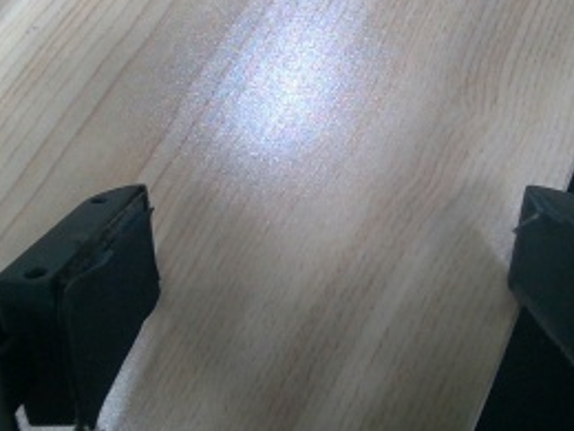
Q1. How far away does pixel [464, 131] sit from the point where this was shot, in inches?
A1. 4.4

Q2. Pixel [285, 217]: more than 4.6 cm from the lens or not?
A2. yes

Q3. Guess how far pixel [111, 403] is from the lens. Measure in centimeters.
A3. 9.7

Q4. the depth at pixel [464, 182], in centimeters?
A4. 10.7

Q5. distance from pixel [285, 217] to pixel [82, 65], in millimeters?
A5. 64

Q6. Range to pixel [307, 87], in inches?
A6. 4.6

